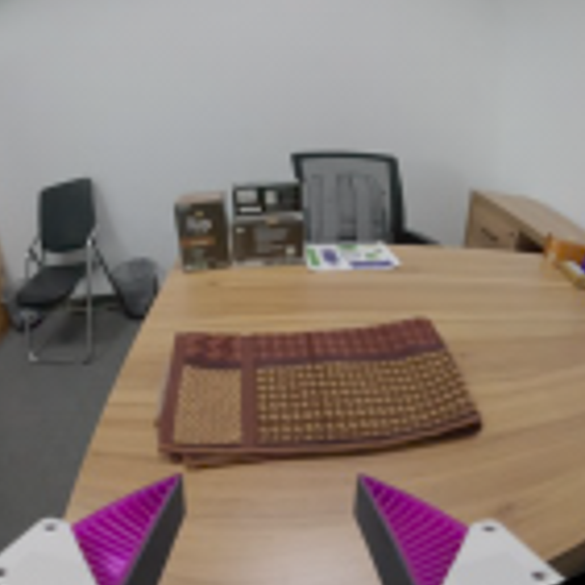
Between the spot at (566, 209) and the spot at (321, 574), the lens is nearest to the spot at (321, 574).
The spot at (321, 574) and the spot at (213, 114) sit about 1.84 m from each other.
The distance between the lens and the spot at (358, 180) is 1.21 m.
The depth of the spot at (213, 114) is 1.62 m.
